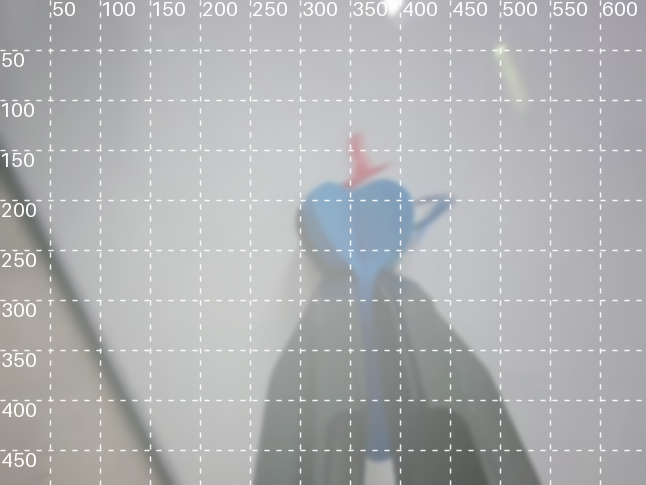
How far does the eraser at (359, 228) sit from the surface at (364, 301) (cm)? Taking depth into account, the surface at (364, 301) and the eraser at (359, 228) are 2.2 centimeters apart.
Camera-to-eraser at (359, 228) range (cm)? The distance between the lens and the eraser at (359, 228) is 10.6 centimeters.
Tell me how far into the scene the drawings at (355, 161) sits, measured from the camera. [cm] Measured from the camera, the drawings at (355, 161) are 12.3 centimeters away.
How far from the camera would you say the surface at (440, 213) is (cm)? From the lens, the surface at (440, 213) is about 11.6 centimeters away.
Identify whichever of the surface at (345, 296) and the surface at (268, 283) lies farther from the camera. Between the surface at (268, 283) and the surface at (345, 296), the one that lies farther from the camera is the surface at (268, 283).
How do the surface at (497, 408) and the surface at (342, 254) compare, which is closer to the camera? Comparing the surface at (497, 408) and the surface at (342, 254), the smaller distance from the camera belongs to the surface at (497, 408).
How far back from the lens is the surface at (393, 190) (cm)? In camera coordinates, the surface at (393, 190) has a depth of 11.0 centimeters.
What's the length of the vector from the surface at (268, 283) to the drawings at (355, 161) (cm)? The Euclidean distance from the surface at (268, 283) to the drawings at (355, 161) measures 4.6 centimeters.
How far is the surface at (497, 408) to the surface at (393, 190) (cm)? The real-world distance between the surface at (497, 408) and the surface at (393, 190) is approximately 6.4 centimeters.
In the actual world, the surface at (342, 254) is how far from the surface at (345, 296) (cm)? Between the surface at (342, 254) and the surface at (345, 296), the distance is 1.9 centimeters.
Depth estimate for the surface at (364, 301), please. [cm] From the lens, the surface at (364, 301) is about 9.3 centimeters away.
